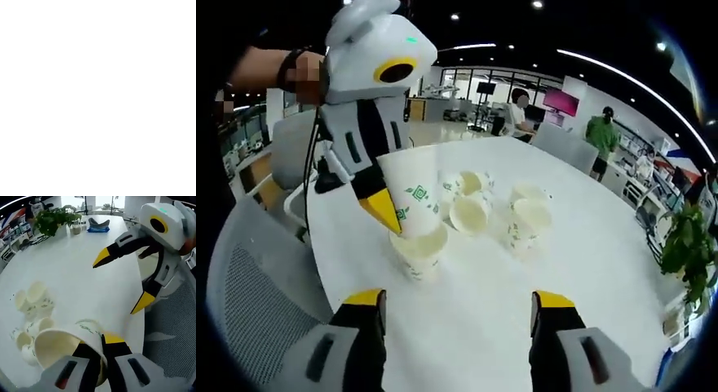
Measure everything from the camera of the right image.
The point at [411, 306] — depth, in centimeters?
20.1 cm
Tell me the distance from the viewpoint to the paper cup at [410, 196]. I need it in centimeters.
14.7 cm
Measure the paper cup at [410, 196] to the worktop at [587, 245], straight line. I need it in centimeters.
42.8 cm
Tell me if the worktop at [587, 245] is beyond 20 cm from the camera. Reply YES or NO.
YES
